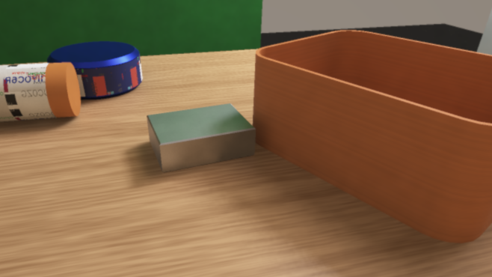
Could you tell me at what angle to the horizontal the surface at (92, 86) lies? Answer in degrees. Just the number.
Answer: 90
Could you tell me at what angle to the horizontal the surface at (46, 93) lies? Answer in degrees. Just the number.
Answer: 76
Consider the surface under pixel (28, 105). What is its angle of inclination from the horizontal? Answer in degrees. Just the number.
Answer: 83
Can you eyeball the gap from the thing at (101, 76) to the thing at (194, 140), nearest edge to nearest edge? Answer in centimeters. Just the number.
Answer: 9.5
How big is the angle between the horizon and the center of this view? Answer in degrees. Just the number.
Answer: 28
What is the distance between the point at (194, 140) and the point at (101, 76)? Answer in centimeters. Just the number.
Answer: 14.6
